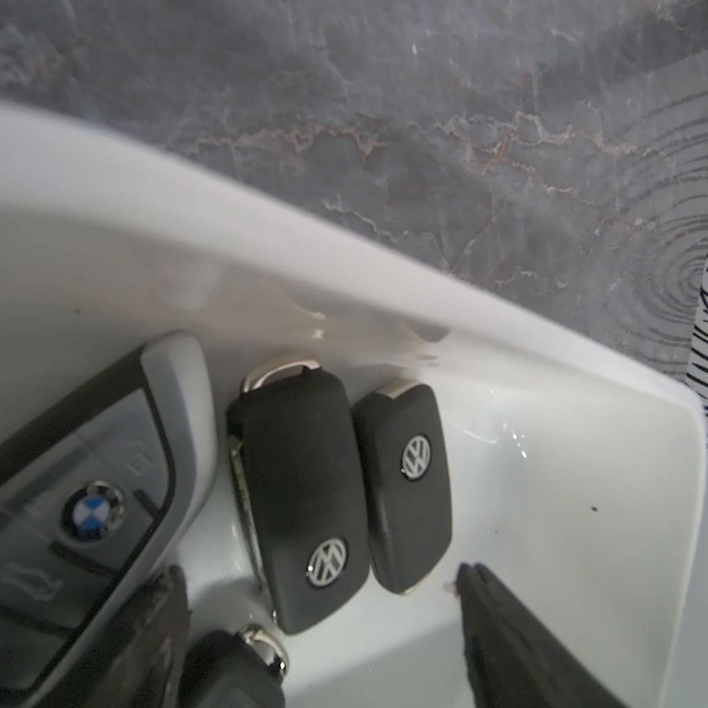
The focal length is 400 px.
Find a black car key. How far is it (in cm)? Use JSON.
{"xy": [395, 414], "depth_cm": 11.4}
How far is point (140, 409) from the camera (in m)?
0.079
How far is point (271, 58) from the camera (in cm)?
10.0
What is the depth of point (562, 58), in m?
0.173
